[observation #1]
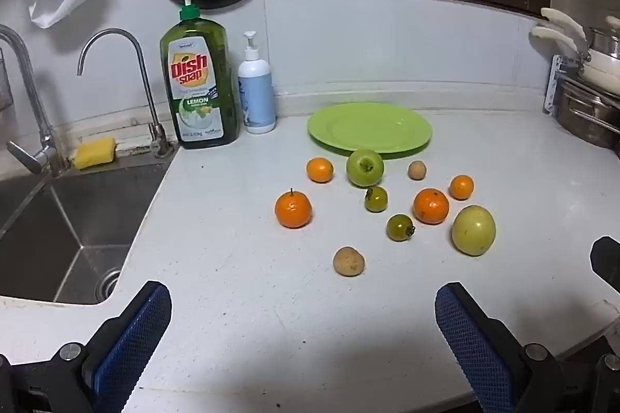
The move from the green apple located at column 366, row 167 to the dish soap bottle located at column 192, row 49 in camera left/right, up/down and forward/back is 255 mm to the left, 194 mm up and 46 mm forward.
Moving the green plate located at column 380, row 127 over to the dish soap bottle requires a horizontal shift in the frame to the left.
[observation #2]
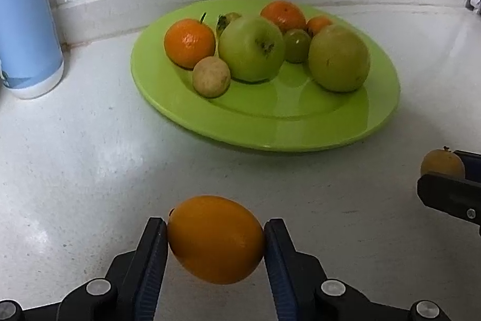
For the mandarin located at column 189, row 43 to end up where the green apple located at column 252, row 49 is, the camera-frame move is 45 mm to the right, 10 mm down and 18 mm back.
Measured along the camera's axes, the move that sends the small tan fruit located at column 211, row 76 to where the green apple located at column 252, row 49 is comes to 28 mm to the right, 19 mm up and 3 mm back.
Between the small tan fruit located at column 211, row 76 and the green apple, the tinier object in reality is the small tan fruit.
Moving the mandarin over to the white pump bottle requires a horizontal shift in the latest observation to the left.
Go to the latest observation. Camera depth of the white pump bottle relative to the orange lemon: farther.
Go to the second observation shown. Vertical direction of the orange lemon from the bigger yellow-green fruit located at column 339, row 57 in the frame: down
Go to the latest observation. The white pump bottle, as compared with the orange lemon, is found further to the left in the image.
